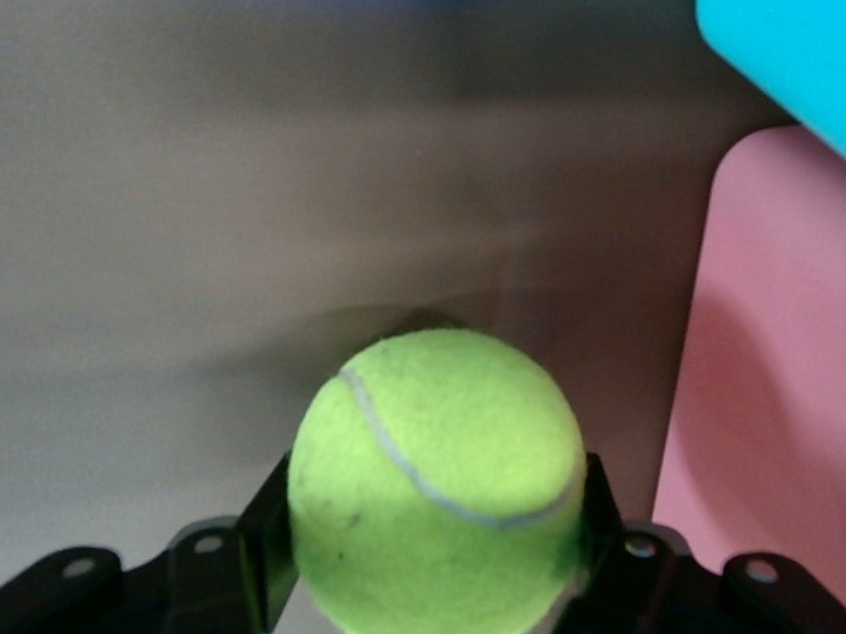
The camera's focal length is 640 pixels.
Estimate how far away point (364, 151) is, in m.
0.13
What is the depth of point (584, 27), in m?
0.12
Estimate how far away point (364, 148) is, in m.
0.13
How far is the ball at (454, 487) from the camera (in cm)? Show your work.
True span: about 5.9 cm
Endpoints: (287, 487), (583, 487)
Span in pixels = 583 - 287 = 296 px
Distance from the camera = focal length * true span / span in pixels = 640 * 5.9 / 296 = 12.8 cm
